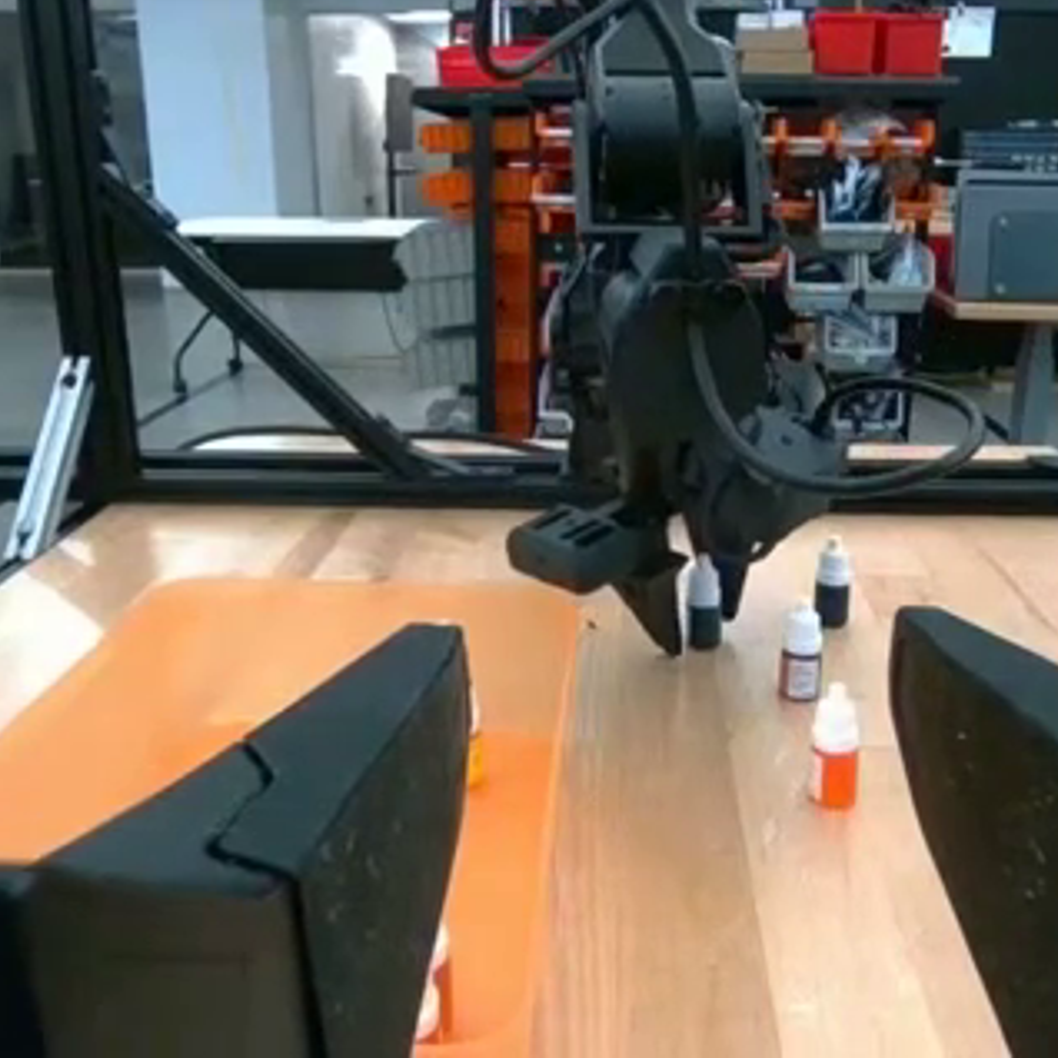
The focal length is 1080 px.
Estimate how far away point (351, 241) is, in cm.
347.4
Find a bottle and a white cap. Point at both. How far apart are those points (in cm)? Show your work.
Bottle: at (836, 740), depth ~ 42.3 cm
White cap: at (800, 630), depth ~ 50.8 cm
Gap in the image plane ~ 3.0 cm
Depth gap = 50.8 - 42.3 = 8.5 cm
Distance = sqrt(gap in the image plane**2 + depth gap**2) = sqrt(3.0**2 + 8.5**2) = 9.0 cm
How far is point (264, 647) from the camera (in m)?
0.480
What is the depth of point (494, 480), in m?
0.770
